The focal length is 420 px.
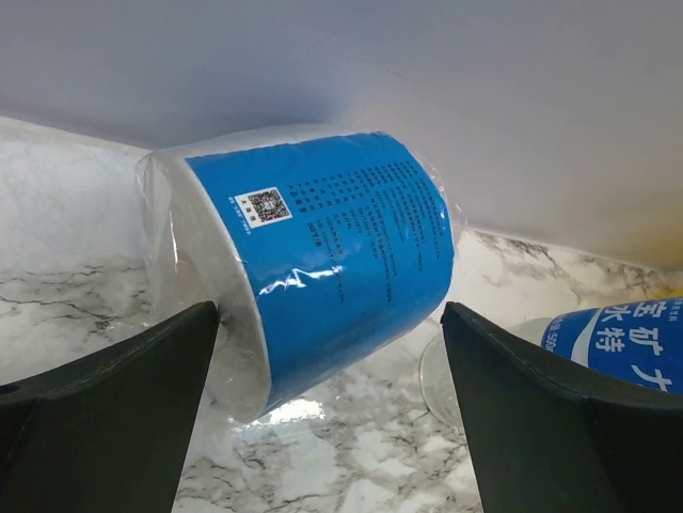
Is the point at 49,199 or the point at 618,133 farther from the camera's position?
the point at 618,133

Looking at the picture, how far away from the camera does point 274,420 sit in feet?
0.75

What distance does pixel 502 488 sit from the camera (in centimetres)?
9.7

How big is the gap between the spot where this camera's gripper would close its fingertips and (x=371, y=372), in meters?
0.13

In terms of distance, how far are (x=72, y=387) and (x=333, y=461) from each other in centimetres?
19.2

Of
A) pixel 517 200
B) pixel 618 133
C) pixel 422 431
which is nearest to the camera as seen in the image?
pixel 618 133

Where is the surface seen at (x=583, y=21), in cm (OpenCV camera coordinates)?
(9.7, -9.7, 16.7)

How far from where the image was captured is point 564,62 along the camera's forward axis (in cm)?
18.8

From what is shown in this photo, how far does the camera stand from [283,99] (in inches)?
8.00

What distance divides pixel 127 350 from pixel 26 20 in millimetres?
139

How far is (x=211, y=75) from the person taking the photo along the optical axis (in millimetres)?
185

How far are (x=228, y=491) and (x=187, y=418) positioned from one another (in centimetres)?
10.5

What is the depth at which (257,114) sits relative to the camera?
21.3 centimetres

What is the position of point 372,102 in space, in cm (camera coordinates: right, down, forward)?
(1.4, -8.0, 20.9)

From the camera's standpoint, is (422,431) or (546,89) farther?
(422,431)

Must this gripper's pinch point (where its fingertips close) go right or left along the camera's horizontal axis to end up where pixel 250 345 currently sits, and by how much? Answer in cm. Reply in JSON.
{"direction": "left", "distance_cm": 2.3}

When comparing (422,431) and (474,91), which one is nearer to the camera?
(474,91)

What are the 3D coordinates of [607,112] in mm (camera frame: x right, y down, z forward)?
(144, -81, 227)

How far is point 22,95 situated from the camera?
0.19 m

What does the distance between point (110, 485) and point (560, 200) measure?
0.35m

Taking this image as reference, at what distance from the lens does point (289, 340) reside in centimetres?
12.8

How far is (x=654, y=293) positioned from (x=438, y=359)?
41.3 cm

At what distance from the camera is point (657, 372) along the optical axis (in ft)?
0.55

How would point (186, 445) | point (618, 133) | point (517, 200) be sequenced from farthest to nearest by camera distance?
point (517, 200) > point (618, 133) > point (186, 445)

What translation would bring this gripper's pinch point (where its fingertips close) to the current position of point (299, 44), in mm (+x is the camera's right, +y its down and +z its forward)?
(-12, -108, 22)

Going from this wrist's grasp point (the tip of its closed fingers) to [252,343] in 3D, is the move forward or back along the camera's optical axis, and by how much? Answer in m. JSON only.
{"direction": "back", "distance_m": 0.021}

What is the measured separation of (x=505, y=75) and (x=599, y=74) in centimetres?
4.5
